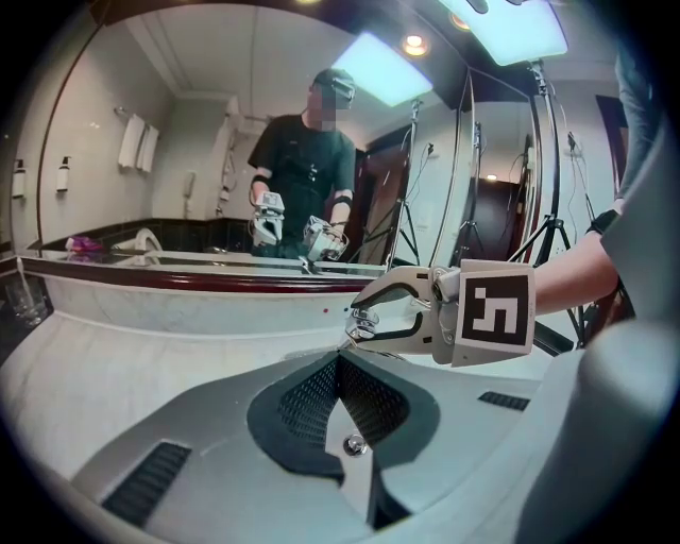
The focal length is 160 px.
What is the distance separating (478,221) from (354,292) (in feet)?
2.66

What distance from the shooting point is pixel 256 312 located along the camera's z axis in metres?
0.28

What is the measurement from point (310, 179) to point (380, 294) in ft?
2.51

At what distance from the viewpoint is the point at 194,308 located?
0.746ft

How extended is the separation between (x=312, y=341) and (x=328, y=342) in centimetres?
3.5

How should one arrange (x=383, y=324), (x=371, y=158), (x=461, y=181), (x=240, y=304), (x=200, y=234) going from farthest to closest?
(x=371, y=158) → (x=200, y=234) → (x=461, y=181) → (x=383, y=324) → (x=240, y=304)

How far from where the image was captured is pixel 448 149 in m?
0.72

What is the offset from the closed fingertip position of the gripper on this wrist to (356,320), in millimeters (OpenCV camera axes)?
(25, 31, 152)

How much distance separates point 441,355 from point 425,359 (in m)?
0.24

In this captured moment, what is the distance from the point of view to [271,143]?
24.87 inches

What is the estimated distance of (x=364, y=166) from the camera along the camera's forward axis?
5.478ft

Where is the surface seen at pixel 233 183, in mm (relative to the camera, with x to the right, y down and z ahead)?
(-1227, -1035, 1561)

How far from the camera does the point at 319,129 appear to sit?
26.01 inches

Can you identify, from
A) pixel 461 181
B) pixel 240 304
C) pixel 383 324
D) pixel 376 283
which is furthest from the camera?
pixel 461 181

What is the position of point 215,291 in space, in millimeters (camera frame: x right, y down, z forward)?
(-209, 36, 235)

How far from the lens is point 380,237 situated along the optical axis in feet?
2.81

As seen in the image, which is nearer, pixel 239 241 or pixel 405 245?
pixel 405 245

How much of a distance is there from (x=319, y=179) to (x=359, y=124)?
1313 millimetres

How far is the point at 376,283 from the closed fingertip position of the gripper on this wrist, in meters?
0.12

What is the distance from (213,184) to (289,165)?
1183mm

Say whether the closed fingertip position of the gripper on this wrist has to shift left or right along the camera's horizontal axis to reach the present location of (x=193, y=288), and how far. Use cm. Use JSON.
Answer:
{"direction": "left", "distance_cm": 24.9}

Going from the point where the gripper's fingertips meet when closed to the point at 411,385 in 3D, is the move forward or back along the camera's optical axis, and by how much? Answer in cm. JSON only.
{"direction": "back", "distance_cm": 5.2}

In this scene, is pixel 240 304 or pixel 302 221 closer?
pixel 240 304

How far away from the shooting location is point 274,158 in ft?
2.19

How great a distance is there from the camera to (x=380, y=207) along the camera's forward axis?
167.9cm

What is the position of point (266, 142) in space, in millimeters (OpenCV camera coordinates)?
(-350, -633, 630)

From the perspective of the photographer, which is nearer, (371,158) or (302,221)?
(302,221)
